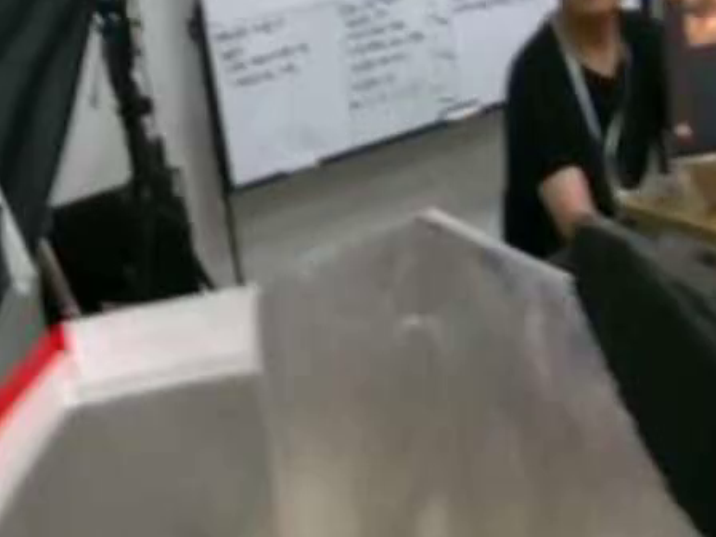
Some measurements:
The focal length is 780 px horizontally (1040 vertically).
Ranking the surface at (48, 178) and the surface at (409, 141) by depth, the farther comes out as the surface at (409, 141).
Ranking the surface at (269, 219) and the surface at (518, 117) by depth, the farther comes out as the surface at (269, 219).
Ranking the surface at (614, 10) and the surface at (427, 87) by depth, the farther comes out as the surface at (427, 87).
From the look of it, the surface at (318, 21) is 2.36 metres from the camera.
A string stretched from the surface at (48, 178) to the surface at (269, 219) would measure 1.52 metres.
The actual distance between the surface at (518, 117) and the surface at (614, 10) is close to 0.26 metres.
